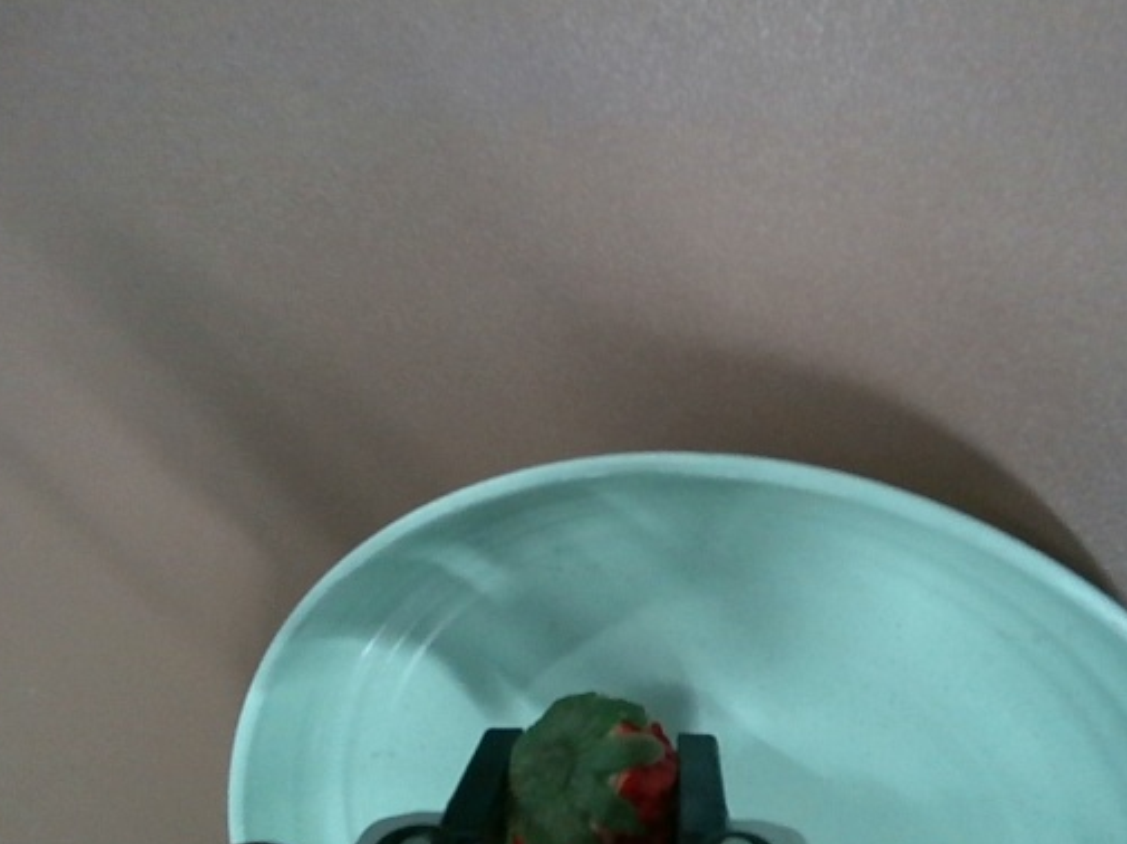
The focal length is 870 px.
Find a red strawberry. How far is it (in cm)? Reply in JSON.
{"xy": [592, 811], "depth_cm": 13.6}
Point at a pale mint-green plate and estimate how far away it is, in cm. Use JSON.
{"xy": [936, 679], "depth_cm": 15.3}
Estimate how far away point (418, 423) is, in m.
0.166
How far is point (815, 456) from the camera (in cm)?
14.9
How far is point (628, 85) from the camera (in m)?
0.138
